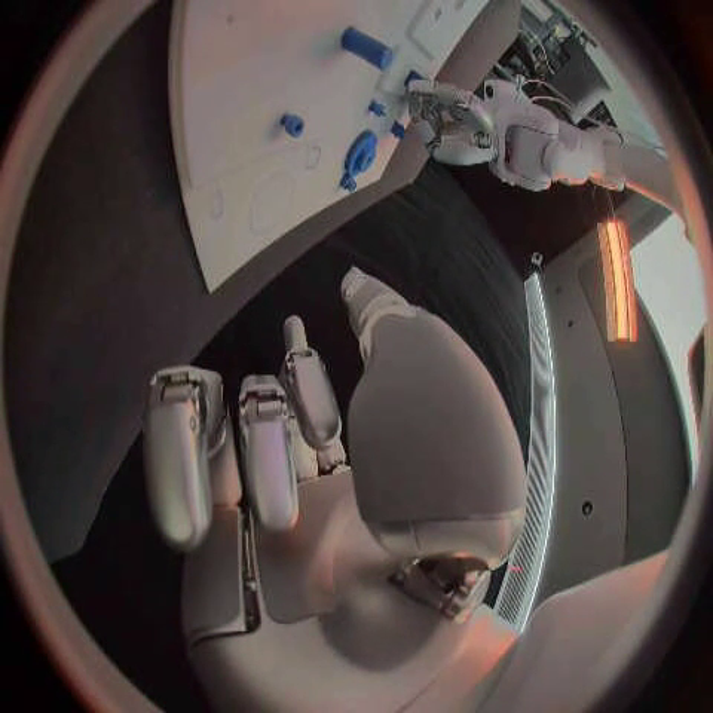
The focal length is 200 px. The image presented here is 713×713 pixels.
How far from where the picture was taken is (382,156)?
12.15 inches

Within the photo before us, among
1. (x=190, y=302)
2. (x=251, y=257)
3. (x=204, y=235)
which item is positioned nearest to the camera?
(x=204, y=235)

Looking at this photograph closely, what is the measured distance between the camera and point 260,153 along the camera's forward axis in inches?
4.78

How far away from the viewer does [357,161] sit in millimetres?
237

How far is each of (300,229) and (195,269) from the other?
0.178 meters

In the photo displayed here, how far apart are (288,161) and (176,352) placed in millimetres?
219

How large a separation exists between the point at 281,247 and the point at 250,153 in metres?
0.166

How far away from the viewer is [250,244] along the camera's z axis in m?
0.197

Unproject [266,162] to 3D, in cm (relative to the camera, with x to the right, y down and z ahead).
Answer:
(-7.5, -13.6, 13.5)

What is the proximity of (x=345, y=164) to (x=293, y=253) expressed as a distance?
147mm

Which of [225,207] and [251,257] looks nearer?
[225,207]

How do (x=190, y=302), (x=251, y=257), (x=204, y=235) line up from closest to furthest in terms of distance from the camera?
(x=204, y=235), (x=190, y=302), (x=251, y=257)

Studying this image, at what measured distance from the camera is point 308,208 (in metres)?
0.251

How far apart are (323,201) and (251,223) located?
13.5cm

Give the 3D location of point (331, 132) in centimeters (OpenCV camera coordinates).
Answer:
(-2.2, -19.8, 16.8)

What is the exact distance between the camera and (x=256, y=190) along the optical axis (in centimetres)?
15.0

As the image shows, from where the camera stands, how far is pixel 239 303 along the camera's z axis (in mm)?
267

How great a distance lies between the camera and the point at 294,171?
17.3cm

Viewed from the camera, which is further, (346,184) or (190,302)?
(346,184)

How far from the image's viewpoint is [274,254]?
0.269 meters

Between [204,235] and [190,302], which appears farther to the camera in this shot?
[190,302]

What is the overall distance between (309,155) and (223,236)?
0.375ft

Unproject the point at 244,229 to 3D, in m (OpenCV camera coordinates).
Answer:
(-0.110, -0.104, 0.172)
